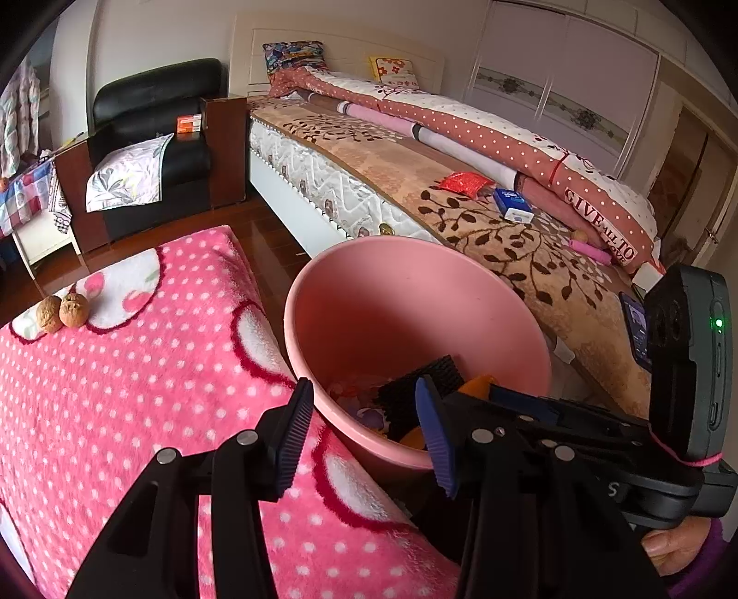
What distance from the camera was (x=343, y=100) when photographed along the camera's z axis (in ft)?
2.901

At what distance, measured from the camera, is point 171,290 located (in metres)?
0.221

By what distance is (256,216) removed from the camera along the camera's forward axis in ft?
3.882

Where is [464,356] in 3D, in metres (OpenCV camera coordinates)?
(0.117, 0.053, 0.328)

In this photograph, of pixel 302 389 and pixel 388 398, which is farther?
pixel 388 398

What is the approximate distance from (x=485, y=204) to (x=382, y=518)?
483 millimetres

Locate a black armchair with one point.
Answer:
(157, 106)

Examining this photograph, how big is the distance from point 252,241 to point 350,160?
669 mm

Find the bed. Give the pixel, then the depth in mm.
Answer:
(461, 231), 408 mm

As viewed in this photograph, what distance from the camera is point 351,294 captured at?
287mm

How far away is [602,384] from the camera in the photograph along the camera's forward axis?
269 mm

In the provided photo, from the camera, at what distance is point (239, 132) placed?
96.3cm

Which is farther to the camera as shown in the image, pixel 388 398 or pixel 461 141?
pixel 461 141

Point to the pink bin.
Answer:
[323,286]

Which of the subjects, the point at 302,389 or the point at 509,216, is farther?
the point at 509,216

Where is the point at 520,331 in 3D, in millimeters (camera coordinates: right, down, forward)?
(149, 18, 248)

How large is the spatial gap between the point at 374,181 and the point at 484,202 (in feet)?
0.701

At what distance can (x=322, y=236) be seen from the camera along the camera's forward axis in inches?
30.97

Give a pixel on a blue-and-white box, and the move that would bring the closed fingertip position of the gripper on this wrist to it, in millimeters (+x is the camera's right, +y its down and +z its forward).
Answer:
[512,205], offset (244, -214, 277)

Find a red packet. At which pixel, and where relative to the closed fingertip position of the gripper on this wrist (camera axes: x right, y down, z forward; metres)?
[461, 182], offset (0.166, -0.263, 0.312)

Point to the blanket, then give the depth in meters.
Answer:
(139,392), 0.156 meters

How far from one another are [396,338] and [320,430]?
0.685 ft

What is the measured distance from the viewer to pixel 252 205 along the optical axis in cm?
124.0
